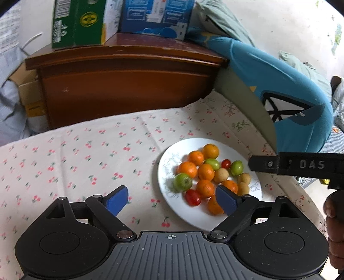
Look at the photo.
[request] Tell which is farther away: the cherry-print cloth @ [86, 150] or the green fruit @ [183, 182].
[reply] The cherry-print cloth.
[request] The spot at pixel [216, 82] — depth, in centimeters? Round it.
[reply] 42 centimeters.
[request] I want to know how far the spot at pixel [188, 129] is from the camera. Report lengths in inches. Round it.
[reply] 15 inches.
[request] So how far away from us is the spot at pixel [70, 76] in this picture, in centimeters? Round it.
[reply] 27 centimeters.
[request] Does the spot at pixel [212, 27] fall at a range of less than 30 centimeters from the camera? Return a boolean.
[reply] False
